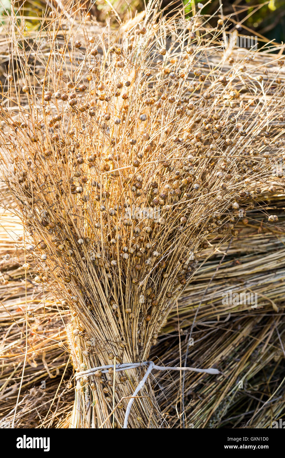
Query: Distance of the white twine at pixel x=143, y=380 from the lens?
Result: 721 mm.
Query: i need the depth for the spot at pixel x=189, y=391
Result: 869 mm.
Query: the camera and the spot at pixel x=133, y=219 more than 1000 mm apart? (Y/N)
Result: N.
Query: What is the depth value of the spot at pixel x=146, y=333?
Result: 758 mm.
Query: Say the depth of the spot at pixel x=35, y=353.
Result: 846 mm.
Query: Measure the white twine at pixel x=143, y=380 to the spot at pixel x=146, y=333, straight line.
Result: 69 mm.
